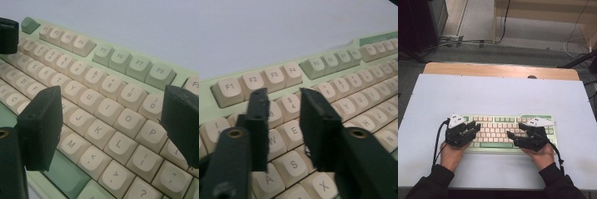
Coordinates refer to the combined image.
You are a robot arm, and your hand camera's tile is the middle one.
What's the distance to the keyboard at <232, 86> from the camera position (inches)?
5in

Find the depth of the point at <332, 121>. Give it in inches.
3in

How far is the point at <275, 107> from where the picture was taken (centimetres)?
13cm

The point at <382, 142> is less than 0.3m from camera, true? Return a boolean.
true

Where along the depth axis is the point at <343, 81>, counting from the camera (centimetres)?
18cm

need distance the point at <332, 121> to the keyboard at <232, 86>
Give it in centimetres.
8cm

